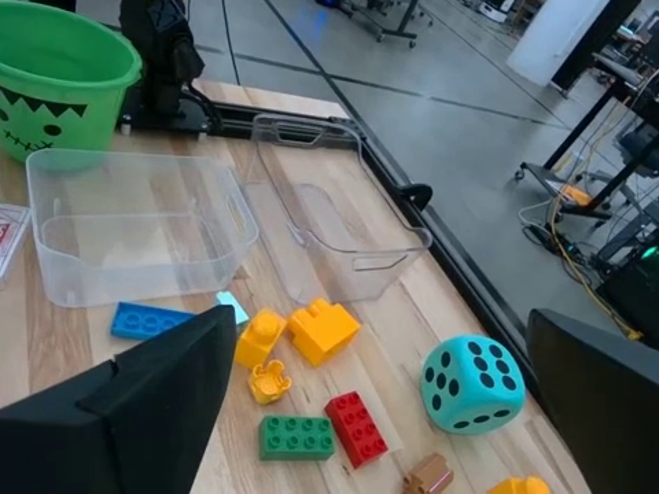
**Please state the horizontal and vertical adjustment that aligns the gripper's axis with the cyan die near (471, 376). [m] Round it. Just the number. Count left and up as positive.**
-0.12, -0.22

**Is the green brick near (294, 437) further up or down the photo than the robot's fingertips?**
down

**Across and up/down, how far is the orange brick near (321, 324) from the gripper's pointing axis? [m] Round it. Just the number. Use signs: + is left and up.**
0.03, -0.19

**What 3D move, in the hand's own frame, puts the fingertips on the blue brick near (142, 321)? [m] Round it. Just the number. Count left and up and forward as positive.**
0.20, -0.16, 0.27

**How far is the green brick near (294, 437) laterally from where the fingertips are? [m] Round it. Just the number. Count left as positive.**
0.05

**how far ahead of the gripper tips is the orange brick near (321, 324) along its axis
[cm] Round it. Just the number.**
33

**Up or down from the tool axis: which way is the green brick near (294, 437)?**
down

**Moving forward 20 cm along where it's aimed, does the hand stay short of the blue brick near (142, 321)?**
yes

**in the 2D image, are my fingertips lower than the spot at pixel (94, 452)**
no

